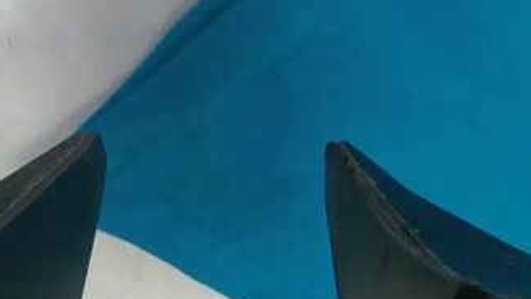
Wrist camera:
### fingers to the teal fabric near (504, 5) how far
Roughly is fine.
The fingertips are 92 millimetres from the teal fabric near (504, 5).

